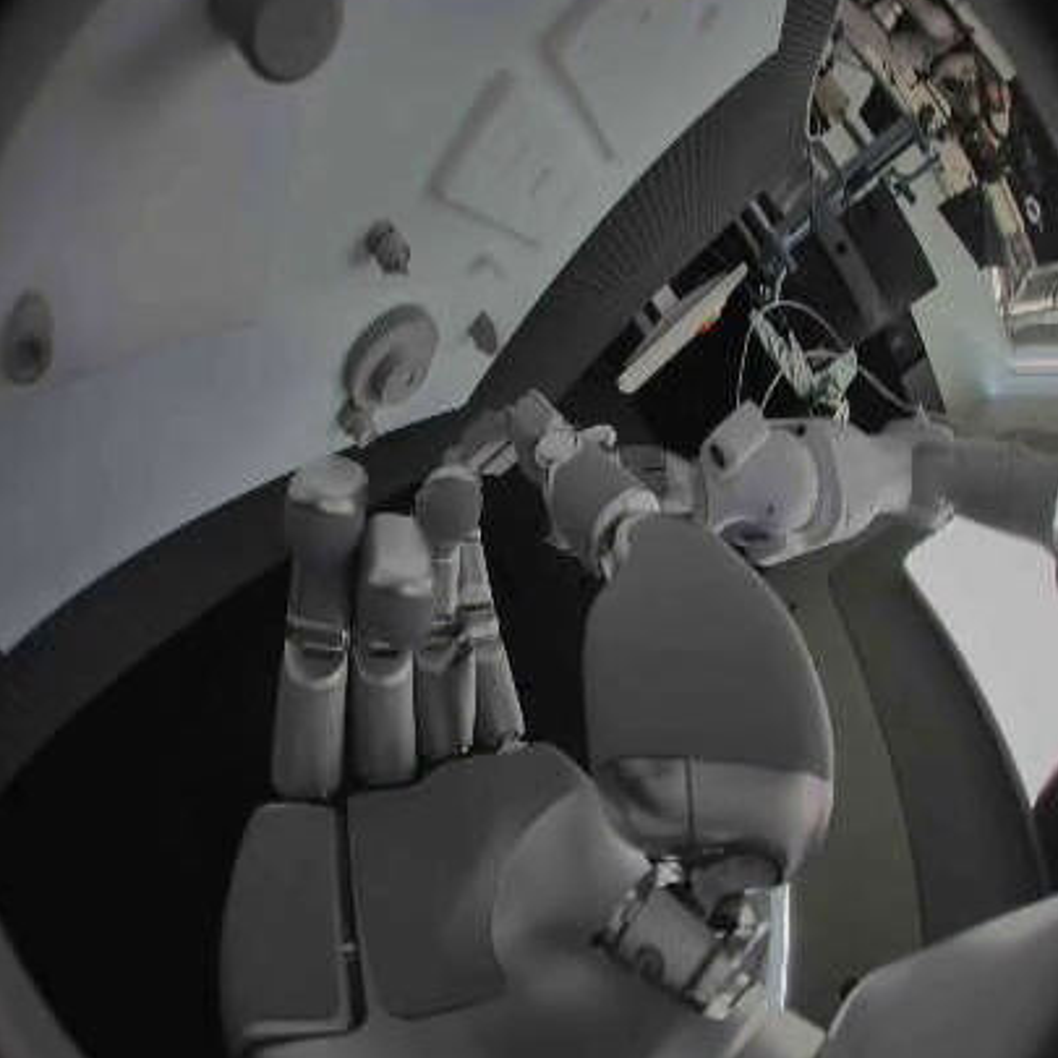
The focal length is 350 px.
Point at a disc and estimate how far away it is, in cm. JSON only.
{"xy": [390, 351], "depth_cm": 16.7}
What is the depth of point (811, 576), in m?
2.069
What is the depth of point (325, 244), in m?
0.102
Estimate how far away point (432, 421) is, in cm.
34.3
